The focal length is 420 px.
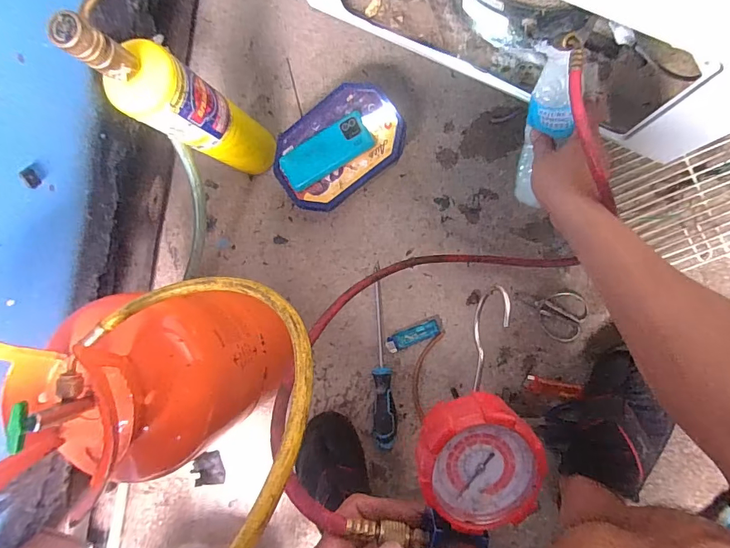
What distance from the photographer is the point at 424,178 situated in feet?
2.000

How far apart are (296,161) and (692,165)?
0.523 metres

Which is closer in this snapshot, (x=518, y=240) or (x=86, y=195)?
(x=86, y=195)

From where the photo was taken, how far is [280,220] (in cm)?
66.1

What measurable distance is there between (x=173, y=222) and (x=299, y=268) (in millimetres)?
223

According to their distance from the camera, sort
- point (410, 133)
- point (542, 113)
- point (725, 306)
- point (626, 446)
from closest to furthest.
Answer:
point (725, 306)
point (542, 113)
point (626, 446)
point (410, 133)

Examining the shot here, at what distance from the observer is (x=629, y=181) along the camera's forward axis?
545 mm

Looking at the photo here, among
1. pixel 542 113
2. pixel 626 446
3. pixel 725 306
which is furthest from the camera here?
pixel 626 446

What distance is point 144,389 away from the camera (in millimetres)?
387

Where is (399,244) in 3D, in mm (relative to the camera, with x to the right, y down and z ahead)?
(52, -44, 622)

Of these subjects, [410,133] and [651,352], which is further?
[410,133]

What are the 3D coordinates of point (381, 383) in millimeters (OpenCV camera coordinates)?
(25, 159, 614)

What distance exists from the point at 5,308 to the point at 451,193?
53.5cm

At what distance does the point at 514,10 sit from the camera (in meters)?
0.435

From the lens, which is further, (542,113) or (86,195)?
(86,195)

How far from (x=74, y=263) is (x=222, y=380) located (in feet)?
0.795

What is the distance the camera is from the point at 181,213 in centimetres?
71.0

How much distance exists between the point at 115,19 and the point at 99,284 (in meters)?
0.315

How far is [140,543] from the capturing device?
2.401 ft

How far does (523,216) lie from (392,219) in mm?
188

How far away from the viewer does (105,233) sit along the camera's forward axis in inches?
21.66

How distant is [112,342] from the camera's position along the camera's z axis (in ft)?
1.255

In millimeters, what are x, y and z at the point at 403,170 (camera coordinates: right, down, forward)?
(58, -152, 615)
